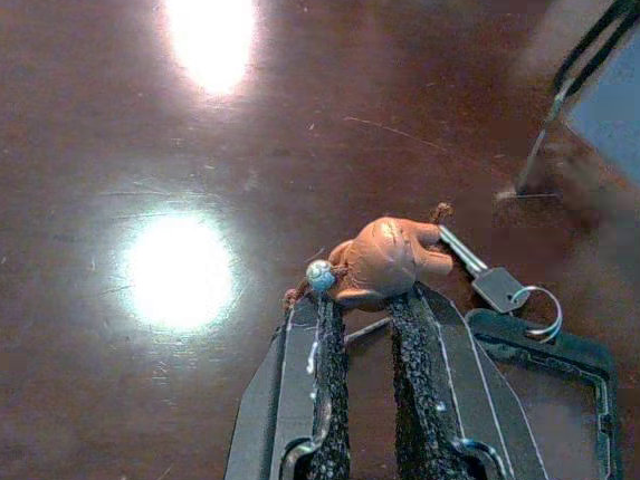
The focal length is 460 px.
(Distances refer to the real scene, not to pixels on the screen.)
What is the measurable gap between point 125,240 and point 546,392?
0.564ft

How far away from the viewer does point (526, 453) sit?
63mm

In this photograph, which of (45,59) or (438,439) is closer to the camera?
(438,439)

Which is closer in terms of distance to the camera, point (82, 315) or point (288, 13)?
point (82, 315)

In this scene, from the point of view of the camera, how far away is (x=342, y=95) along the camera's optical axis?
24.7cm

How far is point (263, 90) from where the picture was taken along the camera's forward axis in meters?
0.243

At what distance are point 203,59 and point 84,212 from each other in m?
0.116

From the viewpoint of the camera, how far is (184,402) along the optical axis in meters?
0.150

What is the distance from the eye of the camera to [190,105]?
0.756 ft

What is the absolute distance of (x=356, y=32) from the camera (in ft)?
0.932

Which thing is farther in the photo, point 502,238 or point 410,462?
point 502,238

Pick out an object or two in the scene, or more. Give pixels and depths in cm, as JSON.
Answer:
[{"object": "key", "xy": [481, 272], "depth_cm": 19.1}, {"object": "small brown hand-shaped charm", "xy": [385, 264], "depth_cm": 8.9}]

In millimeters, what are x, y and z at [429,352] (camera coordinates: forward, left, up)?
(79, -19, -20)

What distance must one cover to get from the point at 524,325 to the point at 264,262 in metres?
0.106

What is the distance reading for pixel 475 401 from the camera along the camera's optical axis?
69 millimetres

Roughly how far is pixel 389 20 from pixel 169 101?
0.511ft

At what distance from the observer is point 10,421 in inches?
5.51

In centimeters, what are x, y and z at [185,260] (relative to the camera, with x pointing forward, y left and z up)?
(18.0, 5.3, -0.8)
